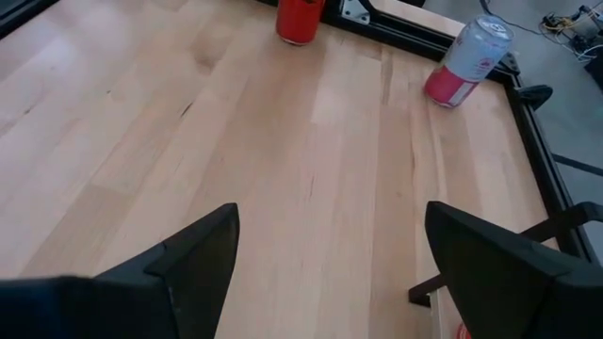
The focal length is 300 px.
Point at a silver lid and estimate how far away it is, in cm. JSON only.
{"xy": [491, 23], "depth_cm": 39.1}
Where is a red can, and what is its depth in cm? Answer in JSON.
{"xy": [298, 13], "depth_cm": 43.7}
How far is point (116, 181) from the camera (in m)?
0.282
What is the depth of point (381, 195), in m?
0.346
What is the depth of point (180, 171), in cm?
30.4
